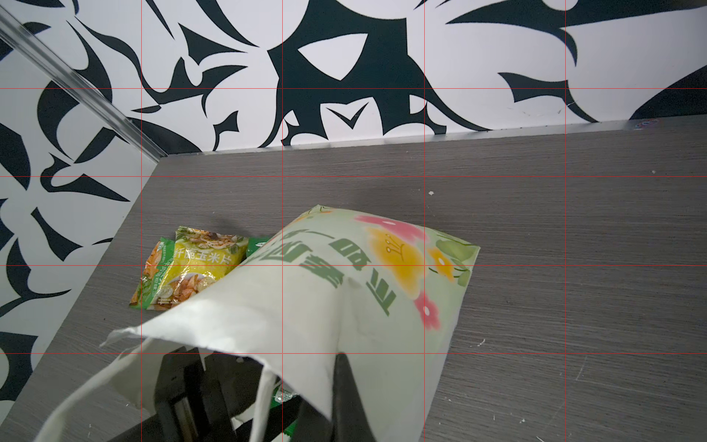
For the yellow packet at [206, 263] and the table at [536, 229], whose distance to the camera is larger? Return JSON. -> {"value": "yellow packet"}
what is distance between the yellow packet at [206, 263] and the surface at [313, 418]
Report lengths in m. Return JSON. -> {"value_m": 0.389}
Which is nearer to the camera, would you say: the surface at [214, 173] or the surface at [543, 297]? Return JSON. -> {"value": "surface at [543, 297]"}
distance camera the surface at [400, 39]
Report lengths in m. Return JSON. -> {"value_m": 0.366}
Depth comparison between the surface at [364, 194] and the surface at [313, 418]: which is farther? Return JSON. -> {"value": "surface at [364, 194]"}
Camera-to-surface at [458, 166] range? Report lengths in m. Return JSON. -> {"value_m": 0.413}
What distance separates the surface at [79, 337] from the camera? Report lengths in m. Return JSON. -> {"value_m": 0.480}
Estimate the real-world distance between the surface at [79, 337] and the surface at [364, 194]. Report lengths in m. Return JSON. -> {"value_m": 0.608}
